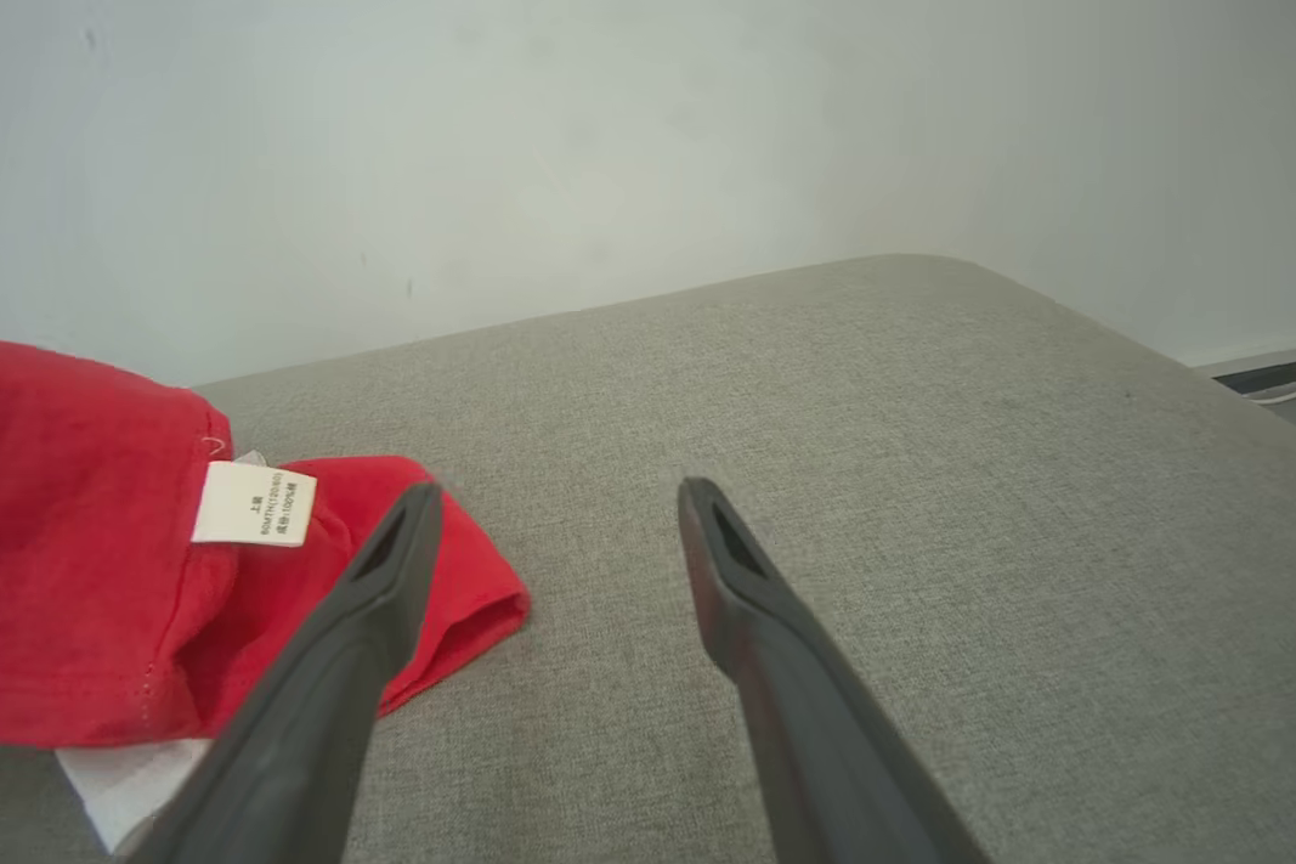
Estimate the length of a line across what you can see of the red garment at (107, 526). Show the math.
True span ≈ 10.2 cm
Edge pixels: (91, 744), (120, 371)
Apparent span = √((120 − 91)² + (744 − 371)²) = 374 px
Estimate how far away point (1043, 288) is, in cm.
59.5
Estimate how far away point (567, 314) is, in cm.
43.1
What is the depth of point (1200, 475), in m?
0.210
